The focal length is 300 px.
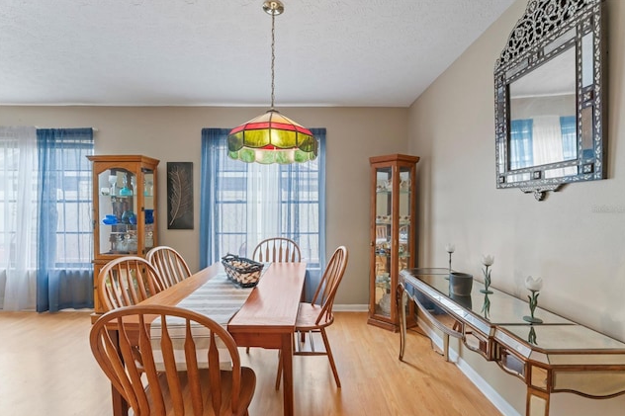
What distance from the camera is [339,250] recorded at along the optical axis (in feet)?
7.84

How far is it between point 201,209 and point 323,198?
59.3 inches

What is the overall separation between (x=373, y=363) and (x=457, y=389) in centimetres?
63

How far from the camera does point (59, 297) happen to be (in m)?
3.63

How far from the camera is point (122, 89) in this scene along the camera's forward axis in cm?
319

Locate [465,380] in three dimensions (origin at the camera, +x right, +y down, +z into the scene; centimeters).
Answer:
(113, 128, 222)

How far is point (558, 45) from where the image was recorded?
1.42 meters

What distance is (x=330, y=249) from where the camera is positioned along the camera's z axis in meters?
3.73

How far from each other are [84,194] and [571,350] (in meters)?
4.57

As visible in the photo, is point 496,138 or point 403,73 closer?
point 496,138

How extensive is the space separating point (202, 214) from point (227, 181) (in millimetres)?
513

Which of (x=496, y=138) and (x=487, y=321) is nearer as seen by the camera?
(x=487, y=321)

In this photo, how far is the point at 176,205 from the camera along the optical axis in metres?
3.68

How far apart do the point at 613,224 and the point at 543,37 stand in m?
0.98

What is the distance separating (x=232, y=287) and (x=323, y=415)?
98cm

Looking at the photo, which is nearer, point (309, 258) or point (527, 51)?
point (527, 51)

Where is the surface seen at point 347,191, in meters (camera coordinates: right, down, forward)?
(0.44, -0.21, 3.73)

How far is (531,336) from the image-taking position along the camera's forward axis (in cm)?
121

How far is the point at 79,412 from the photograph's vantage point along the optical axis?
6.18 ft

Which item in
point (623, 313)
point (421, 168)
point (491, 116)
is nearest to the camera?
point (623, 313)

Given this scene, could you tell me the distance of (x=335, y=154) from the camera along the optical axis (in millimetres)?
3723

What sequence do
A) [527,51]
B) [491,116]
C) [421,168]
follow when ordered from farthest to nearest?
[421,168] > [491,116] > [527,51]

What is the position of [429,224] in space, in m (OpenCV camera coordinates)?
(1.23, 0.18, 3.14)
